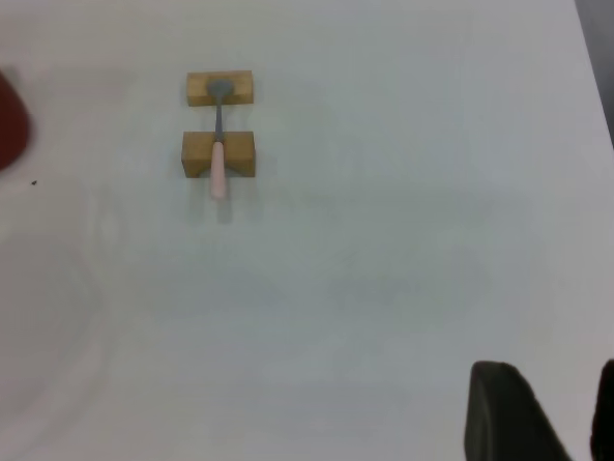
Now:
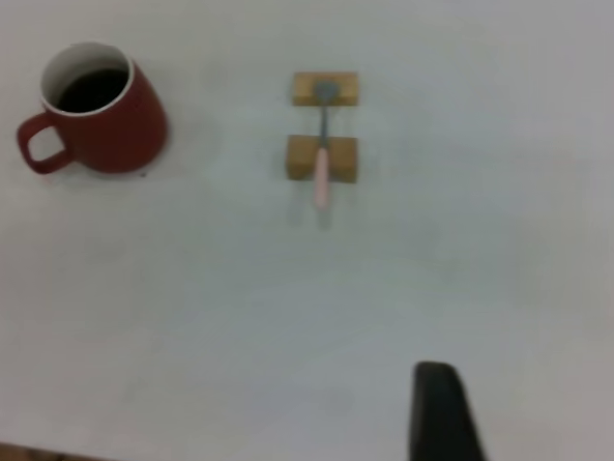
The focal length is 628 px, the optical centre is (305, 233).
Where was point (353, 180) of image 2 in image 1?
[252, 174]
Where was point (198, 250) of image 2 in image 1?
[93, 251]
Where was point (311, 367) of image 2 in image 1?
[217, 359]
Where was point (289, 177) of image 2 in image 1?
[185, 174]
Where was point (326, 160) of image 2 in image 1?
[223, 152]
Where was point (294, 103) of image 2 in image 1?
[189, 103]
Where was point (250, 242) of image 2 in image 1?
[148, 240]
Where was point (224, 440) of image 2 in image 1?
[128, 442]
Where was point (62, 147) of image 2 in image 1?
out of view
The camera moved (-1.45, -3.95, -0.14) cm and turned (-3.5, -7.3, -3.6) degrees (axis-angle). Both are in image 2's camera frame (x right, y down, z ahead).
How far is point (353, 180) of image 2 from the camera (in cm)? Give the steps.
Match in image 1: (252, 174)
Lens distortion: small
Without the rotation = (252, 174) rotated by (3.5, 7.3, 3.6) degrees = (337, 134)
Disparity in y = 134 − 180 = -46 px
Pixels from centre = 134 − 233 = -99 px
Depth = (focal length × move down − pixels from centre × move ahead) / disparity = (628 × (-3.95) − (-99) × (-0.14)) / (-46) = (-2480.6 − 13.86) / (-46) = -2494.46 / (-46) = 54.2 cm
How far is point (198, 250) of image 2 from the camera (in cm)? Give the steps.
Match in image 1: (93, 251)
Lens distortion: small
Without the rotation = (93, 251) rotated by (3.5, 7.3, 3.6) degrees = (179, 202)
Disparity in y = 202 − 250 = -48 px
Pixels from centre = 202 − 233 = -31 px
Depth = (focal length × move down − pixels from centre × move ahead) / disparity = (628 × (-3.95) − (-31) × (-0.14)) / (-48) = (-2480.6 − 4.34) / (-48) = -2484.94 / (-48) = 51.8 cm
